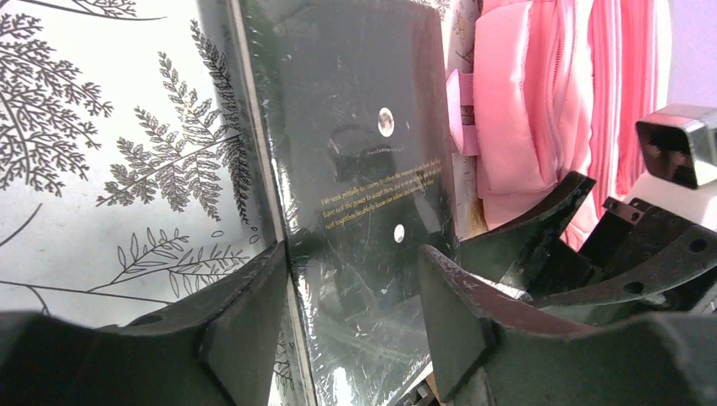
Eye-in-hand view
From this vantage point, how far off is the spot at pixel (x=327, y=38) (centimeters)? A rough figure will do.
15

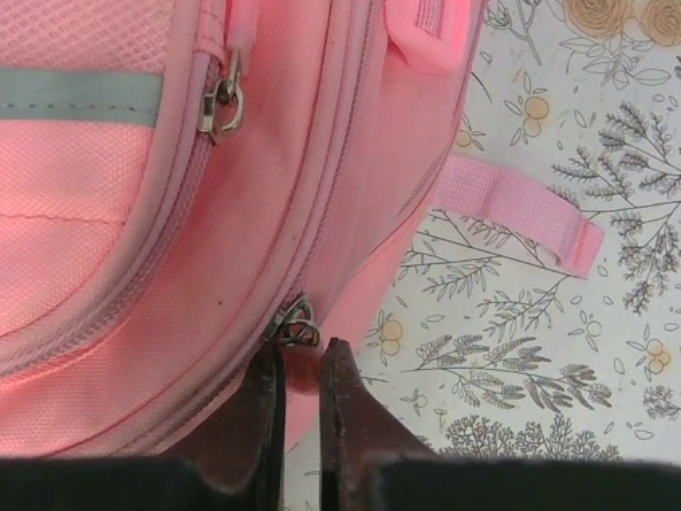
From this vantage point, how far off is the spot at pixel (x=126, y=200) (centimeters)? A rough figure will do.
10

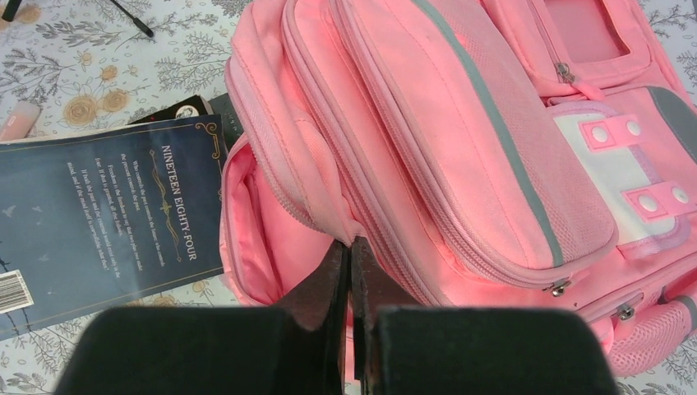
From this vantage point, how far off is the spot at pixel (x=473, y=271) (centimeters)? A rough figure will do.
17

